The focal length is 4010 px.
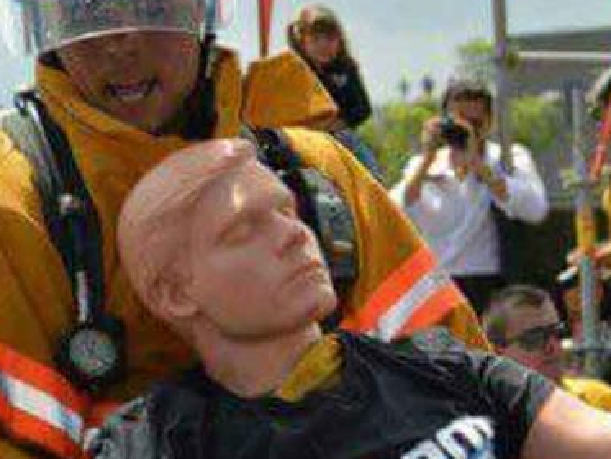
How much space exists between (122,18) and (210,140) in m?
0.21

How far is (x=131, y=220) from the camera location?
507 cm

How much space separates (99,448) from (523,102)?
1010 inches

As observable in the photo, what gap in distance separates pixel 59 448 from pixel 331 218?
492 millimetres

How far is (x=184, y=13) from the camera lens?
18.0 feet

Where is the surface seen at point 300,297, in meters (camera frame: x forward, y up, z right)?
(4.96, -0.08, -0.01)

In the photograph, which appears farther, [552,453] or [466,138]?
[466,138]

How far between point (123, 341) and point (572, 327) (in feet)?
26.7

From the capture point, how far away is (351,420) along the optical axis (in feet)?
15.9

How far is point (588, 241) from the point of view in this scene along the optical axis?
40.1 ft

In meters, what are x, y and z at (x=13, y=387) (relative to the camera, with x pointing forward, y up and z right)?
(5.20, -0.20, -0.38)

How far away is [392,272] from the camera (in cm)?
558

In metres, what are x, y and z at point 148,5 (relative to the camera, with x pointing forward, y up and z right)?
(5.44, 0.30, -0.21)

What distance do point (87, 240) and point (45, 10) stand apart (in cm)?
40

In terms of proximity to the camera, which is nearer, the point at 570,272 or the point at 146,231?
the point at 146,231

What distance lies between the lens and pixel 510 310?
1093cm

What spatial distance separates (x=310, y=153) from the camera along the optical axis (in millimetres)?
5584

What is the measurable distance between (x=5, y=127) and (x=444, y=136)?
7.83m

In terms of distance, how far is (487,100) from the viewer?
534 inches

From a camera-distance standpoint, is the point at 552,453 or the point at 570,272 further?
the point at 570,272

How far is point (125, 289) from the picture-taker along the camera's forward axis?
5298mm
